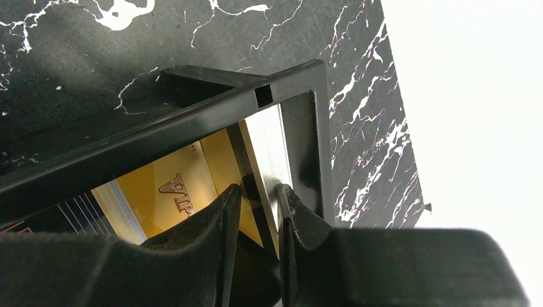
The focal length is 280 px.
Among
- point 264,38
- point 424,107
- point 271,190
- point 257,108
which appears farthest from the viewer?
point 424,107

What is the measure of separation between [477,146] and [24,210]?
42.2 centimetres

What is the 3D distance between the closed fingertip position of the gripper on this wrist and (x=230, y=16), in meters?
0.102

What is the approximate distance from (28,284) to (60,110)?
12.1 centimetres

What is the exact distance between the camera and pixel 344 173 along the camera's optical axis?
0.977 feet

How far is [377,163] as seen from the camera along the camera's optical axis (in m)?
0.343

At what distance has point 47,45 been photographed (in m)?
0.115

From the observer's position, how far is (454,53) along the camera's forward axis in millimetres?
265

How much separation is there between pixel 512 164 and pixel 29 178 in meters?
0.434

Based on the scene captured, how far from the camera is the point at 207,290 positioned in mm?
76

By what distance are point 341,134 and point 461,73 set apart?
0.453 feet

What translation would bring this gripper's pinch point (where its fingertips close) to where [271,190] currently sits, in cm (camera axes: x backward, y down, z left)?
(2.0, -0.2, -0.8)

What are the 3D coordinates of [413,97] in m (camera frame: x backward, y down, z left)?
(-0.338, -0.072, -0.173)

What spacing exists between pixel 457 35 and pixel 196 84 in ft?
0.824

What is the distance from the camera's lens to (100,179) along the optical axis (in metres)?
0.073

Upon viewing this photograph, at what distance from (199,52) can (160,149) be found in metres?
0.096

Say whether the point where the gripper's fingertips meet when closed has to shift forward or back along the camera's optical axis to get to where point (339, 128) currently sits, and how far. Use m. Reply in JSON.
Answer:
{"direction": "forward", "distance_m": 0.120}

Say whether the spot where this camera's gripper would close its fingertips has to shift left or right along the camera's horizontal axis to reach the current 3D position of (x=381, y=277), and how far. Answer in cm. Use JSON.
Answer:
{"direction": "right", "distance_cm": 2.0}

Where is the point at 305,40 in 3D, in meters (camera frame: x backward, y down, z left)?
(-0.206, -0.086, -0.025)

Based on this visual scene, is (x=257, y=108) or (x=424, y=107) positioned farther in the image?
(x=424, y=107)

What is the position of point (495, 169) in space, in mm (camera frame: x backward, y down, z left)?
(-354, 17, -288)

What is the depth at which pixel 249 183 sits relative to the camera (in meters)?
0.129

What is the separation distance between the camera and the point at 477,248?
33mm

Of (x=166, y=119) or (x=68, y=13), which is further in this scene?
(x=68, y=13)

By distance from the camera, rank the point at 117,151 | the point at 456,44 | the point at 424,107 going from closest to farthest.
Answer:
the point at 117,151 < the point at 456,44 < the point at 424,107

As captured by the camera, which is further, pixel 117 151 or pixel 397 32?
pixel 397 32

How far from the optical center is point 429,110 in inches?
13.42
